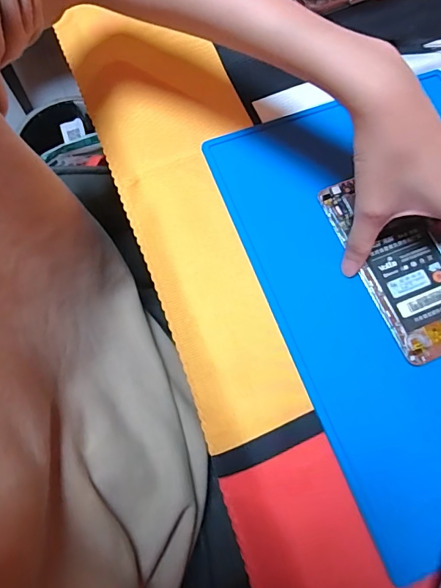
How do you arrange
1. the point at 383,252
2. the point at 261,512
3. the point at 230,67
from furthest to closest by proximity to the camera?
the point at 230,67 > the point at 383,252 > the point at 261,512

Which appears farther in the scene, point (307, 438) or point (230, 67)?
point (230, 67)

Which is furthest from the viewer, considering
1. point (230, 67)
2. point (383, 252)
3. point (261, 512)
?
point (230, 67)

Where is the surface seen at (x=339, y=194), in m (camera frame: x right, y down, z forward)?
(0.091, -0.079, 0.328)

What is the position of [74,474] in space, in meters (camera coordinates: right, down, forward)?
(-0.118, 0.142, 0.362)

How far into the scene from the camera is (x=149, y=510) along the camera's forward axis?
395mm

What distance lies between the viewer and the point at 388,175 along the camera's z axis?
0.846ft

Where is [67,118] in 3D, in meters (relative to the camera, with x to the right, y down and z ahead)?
(-0.362, -0.416, 0.962)

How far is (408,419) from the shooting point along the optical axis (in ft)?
0.956

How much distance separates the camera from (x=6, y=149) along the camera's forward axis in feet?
0.796

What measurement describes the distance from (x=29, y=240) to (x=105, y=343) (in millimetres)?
138

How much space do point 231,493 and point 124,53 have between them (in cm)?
37.1

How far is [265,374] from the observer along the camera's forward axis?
29.8cm

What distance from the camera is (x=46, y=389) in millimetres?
350

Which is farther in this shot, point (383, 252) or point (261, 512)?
point (383, 252)

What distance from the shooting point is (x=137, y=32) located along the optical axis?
1.240 feet

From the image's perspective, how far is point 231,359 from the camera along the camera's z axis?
0.302m

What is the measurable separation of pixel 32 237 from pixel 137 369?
170mm

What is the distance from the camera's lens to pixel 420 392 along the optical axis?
0.975ft

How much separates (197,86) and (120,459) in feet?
1.091

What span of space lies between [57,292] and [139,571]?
24.1 cm

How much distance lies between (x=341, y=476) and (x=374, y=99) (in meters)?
0.227
